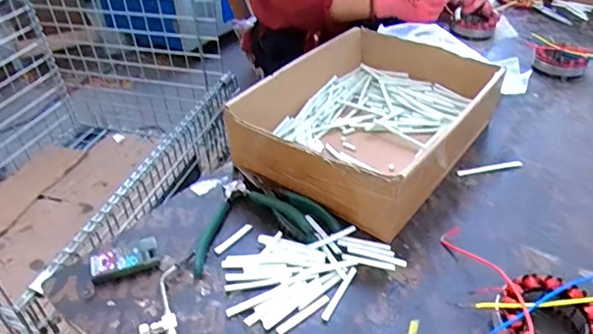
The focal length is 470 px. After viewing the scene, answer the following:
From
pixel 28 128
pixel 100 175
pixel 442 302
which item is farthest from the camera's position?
pixel 28 128

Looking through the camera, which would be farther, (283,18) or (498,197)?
(283,18)

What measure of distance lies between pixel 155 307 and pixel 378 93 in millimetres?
459

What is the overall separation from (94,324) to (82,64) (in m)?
1.215

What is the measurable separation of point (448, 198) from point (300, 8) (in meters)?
0.690

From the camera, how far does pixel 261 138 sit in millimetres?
540

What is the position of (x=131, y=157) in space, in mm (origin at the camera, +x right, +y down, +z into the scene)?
(-499, -30, 1413)

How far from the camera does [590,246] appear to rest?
50.0cm

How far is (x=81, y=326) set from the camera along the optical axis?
1.416ft

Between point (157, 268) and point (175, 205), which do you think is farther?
point (175, 205)

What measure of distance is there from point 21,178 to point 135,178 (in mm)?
637

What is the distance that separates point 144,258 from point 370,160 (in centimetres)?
30.2

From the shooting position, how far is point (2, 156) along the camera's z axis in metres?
1.538

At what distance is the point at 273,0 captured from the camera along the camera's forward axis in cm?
107.0

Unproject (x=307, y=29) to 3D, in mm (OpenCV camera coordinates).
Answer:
(25, -329, 1124)

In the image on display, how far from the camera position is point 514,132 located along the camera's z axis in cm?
66.6

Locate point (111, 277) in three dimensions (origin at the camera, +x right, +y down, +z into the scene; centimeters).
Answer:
(-18.6, 11.0, 47.0)

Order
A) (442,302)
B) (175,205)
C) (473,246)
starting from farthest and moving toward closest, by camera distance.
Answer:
(175,205) > (473,246) > (442,302)

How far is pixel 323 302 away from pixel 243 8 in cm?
100.2

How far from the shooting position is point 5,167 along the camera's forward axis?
1522mm

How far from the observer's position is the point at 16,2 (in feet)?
4.671

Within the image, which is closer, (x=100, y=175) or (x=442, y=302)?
(x=442, y=302)

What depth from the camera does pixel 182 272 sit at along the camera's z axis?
1.560 ft
